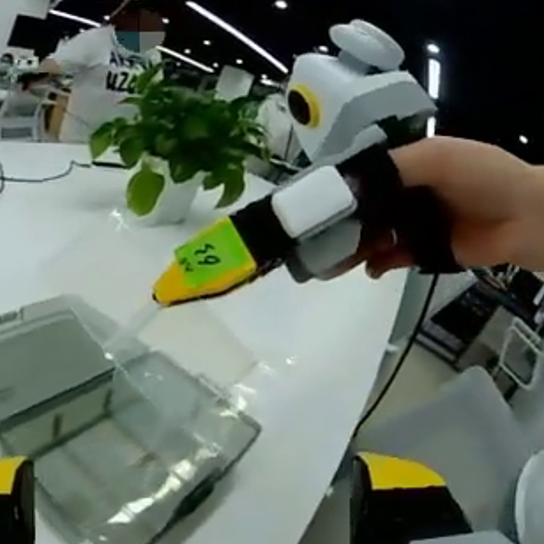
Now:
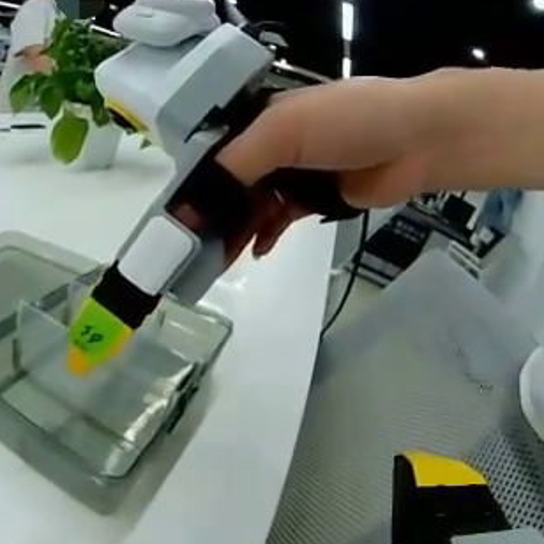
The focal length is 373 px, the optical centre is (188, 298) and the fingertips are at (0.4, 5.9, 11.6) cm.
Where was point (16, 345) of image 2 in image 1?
[58, 419]
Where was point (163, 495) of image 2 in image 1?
out of view
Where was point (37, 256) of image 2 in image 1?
[92, 330]
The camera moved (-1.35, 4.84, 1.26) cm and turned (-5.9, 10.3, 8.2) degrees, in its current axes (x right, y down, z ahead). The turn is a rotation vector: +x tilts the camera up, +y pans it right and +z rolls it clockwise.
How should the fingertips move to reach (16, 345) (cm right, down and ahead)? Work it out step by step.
Match in image 1: (58, 419)
Lens distortion: too large to triangulate
Depth ≈ 22.5 cm
Right of the camera ≈ -11.3 cm
Down from the camera ≈ 3.1 cm
Offset = (right, down, depth) - fingertips = (-11.3, 3.1, 22.5) - (0.4, 5.9, 11.6) = (-11.7, -2.8, 10.9) cm
Would closing now pinch that exact spot? no
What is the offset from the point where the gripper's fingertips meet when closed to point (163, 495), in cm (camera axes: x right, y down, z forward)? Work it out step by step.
Match in image 1: out of view, so can't triangulate
Depth ≈ 19.2 cm
Right of the camera ≈ -1.5 cm
Down from the camera ≈ 11.3 cm
Offset = (right, down, depth) - fingertips = (-1.5, 11.3, 19.2) - (0.4, 5.9, 11.6) = (-1.9, 5.4, 7.6) cm
Would closing now pinch that exact spot? no
